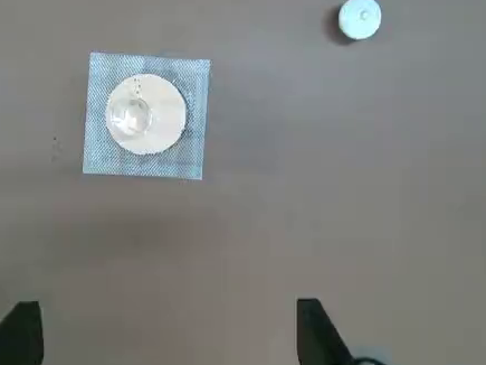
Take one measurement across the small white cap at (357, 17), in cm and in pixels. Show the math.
Real size ≈ 5.2 cm
Edges: (339, 17), (381, 17)
Size in the image = 381 - 339 = 42 px
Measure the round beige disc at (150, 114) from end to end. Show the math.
Real size ≈ 8.3 cm
Edges: (105, 114), (186, 114)
Size in the image = 186 - 105 = 81 px
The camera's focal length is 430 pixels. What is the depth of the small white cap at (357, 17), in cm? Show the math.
Distance from the camera = focal length × real size / size in the image = 430 × 5.2 / 42 = 53.2 cm
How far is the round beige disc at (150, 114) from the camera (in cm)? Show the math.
Distance from the camera = focal length × real size / size in the image = 430 × 8.3 / 81 = 44.1 cm
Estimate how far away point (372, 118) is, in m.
0.57
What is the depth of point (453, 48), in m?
0.56
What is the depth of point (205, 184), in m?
0.58
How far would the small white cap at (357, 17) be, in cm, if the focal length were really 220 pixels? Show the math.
Distance from the camera = focal length × real size / size in the image = 220 × 5.2 / 42 = 27.2 cm
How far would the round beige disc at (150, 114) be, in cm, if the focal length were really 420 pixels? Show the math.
Distance from the camera = focal length × real size / size in the image = 420 × 8.3 / 81 = 43.0 cm
